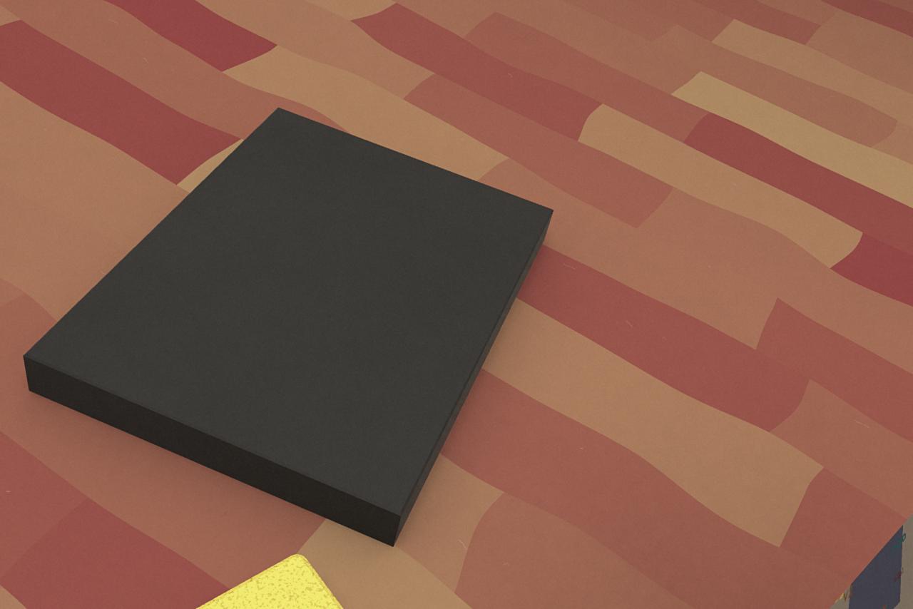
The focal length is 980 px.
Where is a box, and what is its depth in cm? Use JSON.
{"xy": [302, 320], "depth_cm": 39.6}
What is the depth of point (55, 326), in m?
0.370
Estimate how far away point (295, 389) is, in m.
0.370
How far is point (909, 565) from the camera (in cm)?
21.1
